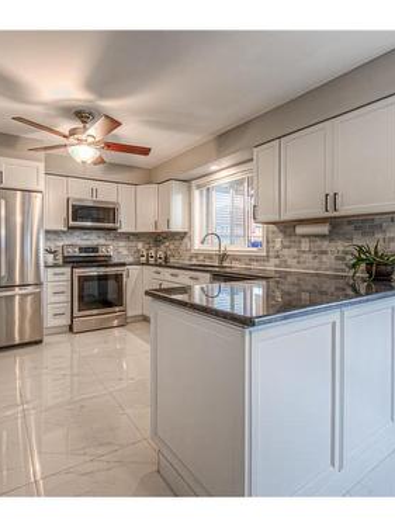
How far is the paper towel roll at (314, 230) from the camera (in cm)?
263.1
